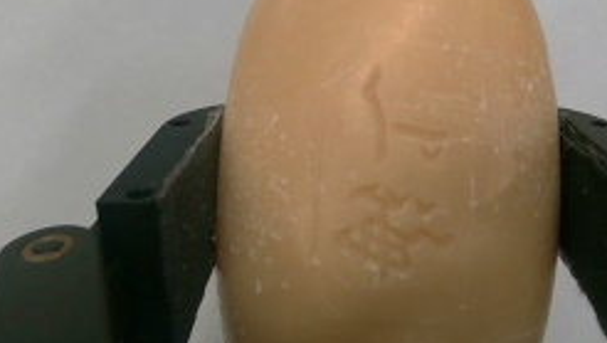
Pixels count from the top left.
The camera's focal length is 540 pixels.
Query: Estimate depth: the spot at column 437, row 233. I need it in mm. No need to be exact. Spell it out.
Result: seventy-eight millimetres
Query: What is the Euclidean distance between the spot at column 420, row 319 and the spot at column 482, row 171? I need it in mm. No need to be exact. Spell it out.
Result: twenty-four millimetres
Query: Distance between the spot at column 437, row 233 and the spot at column 35, row 164 please
I need it in mm. No need to be exact. Spell it out.
Result: one hundred forty millimetres
Query: How far is the spot at column 534, row 309 from me, looking through this camera? I need it in mm. No need to be exact. Spell it out.
Result: eighty-five millimetres
